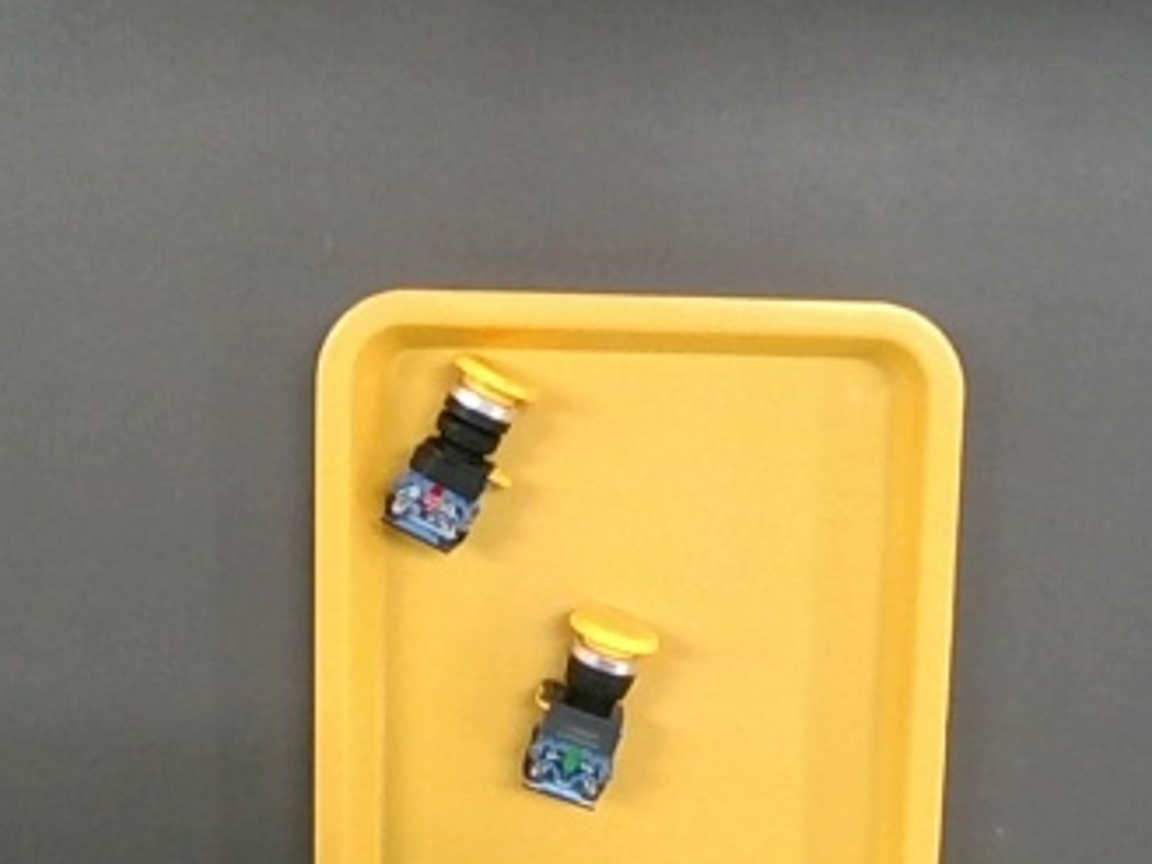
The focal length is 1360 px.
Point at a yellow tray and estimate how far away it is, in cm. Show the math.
Location: (737, 466)
Opposite edges: (316, 673), (942, 693)
Apparent size = √((942 − 316)² + (693 − 673)²) = 626 px
True size ≈ 26.5 cm
Distance from the camera = focal length × true size ÷ apparent size = 1360 × 26.5 ÷ 626 = 57.6 cm
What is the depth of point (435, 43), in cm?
57.0
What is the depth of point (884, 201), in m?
0.570
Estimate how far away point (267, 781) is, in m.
0.605
